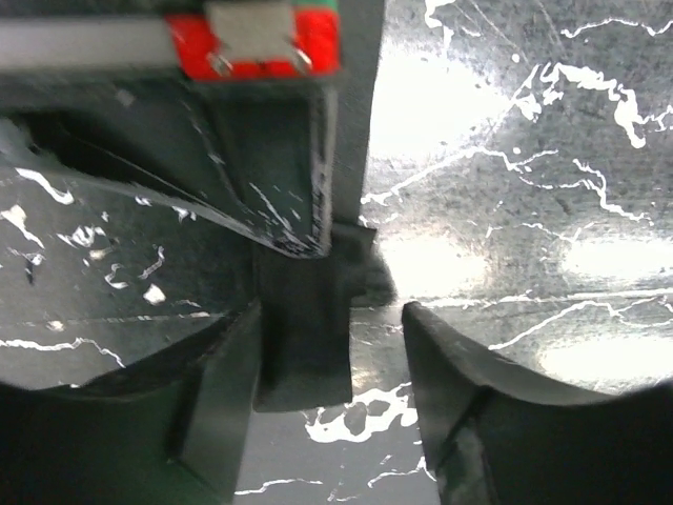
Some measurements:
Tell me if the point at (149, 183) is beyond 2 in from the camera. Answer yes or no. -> yes
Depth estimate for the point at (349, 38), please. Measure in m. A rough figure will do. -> ~0.13 m
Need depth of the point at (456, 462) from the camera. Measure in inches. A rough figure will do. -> ~3 in
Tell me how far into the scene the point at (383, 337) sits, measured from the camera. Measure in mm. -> ~166 mm
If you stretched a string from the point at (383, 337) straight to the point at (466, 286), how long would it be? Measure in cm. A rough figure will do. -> ~4 cm
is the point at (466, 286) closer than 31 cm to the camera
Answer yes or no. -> yes
